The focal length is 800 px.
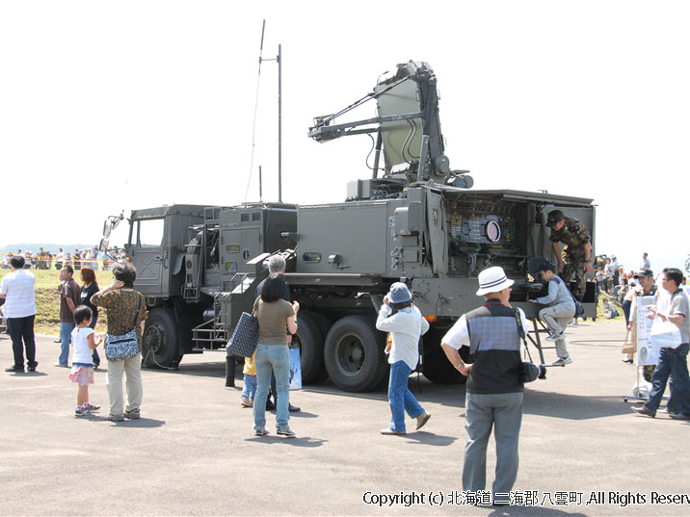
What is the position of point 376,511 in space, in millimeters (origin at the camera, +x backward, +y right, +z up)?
(-5770, 225, -1819)

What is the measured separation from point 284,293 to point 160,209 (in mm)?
7878

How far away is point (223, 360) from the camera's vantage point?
59.1 ft

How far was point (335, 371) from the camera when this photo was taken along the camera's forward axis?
40.0ft

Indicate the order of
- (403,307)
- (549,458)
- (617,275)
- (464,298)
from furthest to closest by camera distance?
(617,275) → (464,298) → (403,307) → (549,458)

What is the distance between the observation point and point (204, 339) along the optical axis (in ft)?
47.1

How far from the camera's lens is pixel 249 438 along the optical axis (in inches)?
328

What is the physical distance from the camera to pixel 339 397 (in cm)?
1163

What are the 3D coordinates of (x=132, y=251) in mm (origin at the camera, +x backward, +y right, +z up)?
(-16187, -4279, 136)

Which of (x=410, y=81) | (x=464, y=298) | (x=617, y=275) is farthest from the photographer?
(x=617, y=275)

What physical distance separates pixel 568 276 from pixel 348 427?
15.5 ft

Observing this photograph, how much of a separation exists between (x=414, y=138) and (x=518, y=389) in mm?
8352

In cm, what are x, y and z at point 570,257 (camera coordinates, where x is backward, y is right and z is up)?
(-1205, 337, 1)

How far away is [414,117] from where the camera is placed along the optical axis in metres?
13.5

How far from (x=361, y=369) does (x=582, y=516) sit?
20.3 feet

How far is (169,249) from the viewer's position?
1558 cm

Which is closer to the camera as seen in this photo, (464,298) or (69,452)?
(69,452)

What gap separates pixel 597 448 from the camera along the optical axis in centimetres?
798

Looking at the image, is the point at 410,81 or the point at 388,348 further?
the point at 410,81

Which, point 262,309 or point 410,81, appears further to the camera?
point 410,81

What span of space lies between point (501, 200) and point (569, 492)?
6.19 m

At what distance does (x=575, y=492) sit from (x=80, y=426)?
530 centimetres

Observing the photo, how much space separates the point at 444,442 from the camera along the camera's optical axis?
8281 millimetres
